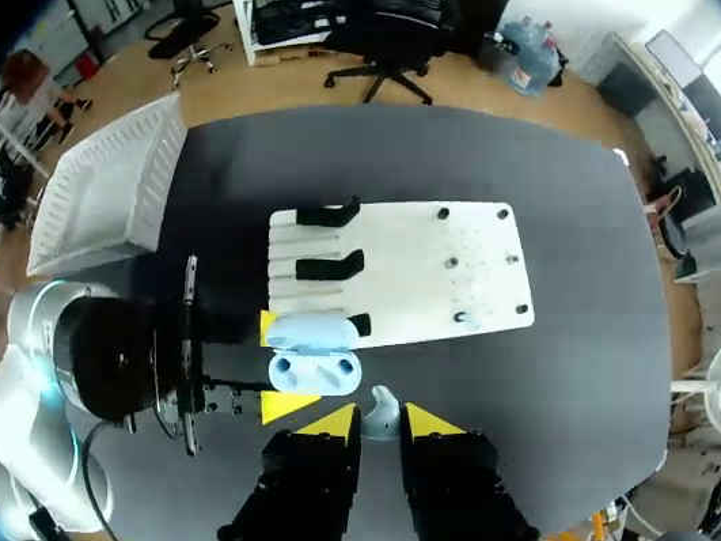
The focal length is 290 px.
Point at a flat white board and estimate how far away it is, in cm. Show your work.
Location: (420, 260)
Endpoints: (392, 203), (405, 344)
Span in the image = sqrt((405 - 392)**2 + (344 - 203)**2) = 142 px
Real span ~ 15.9 cm
Distance = focal length * real span / span in the image = 290 * 15.9 / 142 = 32.5 cm
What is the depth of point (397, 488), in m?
0.273
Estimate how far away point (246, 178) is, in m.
0.312
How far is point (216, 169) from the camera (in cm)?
31.0
